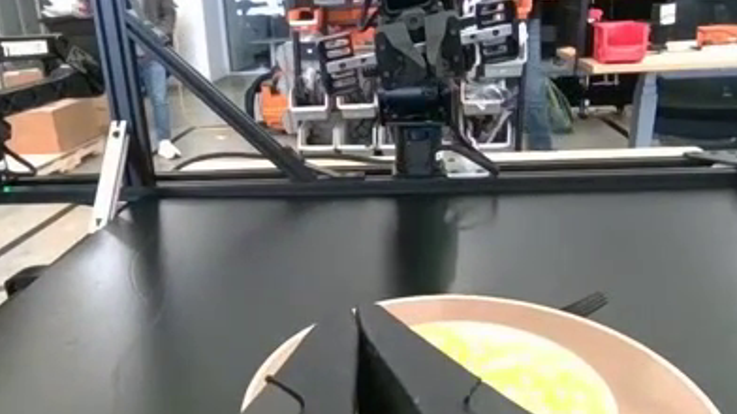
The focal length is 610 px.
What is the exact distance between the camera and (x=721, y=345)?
43.0 cm

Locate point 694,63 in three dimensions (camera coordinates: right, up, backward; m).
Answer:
(1.098, 0.488, -2.230)

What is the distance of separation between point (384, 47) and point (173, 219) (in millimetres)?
308

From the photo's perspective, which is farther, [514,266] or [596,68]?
[596,68]

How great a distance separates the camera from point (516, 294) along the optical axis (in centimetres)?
49.9

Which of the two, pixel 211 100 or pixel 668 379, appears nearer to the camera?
pixel 668 379

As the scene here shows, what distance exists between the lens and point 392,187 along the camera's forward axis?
2.433 feet

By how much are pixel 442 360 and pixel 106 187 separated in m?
0.695

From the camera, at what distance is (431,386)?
73 millimetres

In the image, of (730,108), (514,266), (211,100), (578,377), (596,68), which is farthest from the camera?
(730,108)

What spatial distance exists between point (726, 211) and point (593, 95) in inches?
134.35

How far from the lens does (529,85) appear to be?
7.784ft

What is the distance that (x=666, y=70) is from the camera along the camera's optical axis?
2196 millimetres

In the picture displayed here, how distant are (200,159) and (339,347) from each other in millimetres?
867

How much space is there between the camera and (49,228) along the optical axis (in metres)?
3.020

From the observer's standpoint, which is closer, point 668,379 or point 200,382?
point 668,379

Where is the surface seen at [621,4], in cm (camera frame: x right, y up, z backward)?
(143.7, 116.1, -373.4)

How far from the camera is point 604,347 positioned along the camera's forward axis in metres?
0.342

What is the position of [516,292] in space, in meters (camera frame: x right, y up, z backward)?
(0.116, -0.069, -0.503)

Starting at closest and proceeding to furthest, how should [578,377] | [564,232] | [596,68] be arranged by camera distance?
[578,377]
[564,232]
[596,68]

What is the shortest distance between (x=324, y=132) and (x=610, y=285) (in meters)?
2.018

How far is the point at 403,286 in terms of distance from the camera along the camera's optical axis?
516 mm

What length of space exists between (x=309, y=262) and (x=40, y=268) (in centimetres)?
26.6
